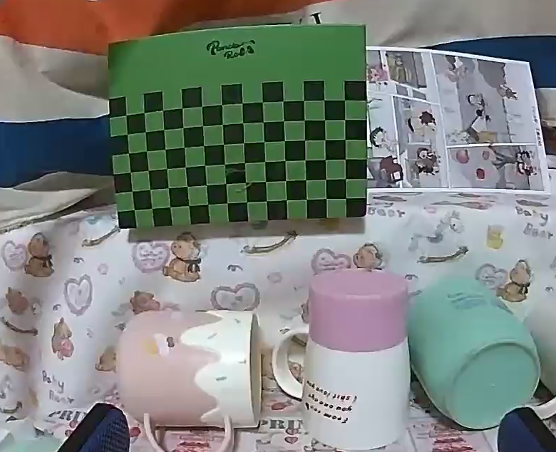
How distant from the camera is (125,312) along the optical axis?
31.9 centimetres

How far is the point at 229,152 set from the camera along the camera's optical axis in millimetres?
286

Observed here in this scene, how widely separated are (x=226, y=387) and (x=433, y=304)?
0.517ft

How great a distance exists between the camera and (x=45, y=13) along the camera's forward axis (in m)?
0.31

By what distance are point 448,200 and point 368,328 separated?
0.512 feet

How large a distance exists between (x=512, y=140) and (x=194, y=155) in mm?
330

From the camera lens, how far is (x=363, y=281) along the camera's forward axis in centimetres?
27.5

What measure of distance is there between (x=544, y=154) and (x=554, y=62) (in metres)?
0.11

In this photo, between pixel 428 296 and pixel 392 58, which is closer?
pixel 428 296

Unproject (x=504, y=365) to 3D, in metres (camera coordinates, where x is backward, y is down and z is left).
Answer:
(-0.244, 0.087, -0.145)

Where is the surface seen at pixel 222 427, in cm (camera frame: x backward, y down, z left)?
(-27.8, 13.7, 4.0)

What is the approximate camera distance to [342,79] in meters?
0.28

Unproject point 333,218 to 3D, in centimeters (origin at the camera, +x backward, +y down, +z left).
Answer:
(-29.7, -0.5, -3.8)

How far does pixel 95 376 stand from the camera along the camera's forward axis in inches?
12.70

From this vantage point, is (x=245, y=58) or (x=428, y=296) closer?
(x=245, y=58)

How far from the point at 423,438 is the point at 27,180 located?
387mm

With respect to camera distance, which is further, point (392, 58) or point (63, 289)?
point (392, 58)

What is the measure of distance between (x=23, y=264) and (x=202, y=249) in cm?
16.2

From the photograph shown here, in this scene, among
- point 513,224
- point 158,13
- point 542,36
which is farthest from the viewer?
point 542,36

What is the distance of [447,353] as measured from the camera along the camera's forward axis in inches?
10.11

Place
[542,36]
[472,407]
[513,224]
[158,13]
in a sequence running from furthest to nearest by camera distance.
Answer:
[542,36]
[158,13]
[513,224]
[472,407]

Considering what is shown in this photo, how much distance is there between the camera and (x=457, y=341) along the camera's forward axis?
25.6 centimetres

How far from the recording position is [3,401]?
1.152ft
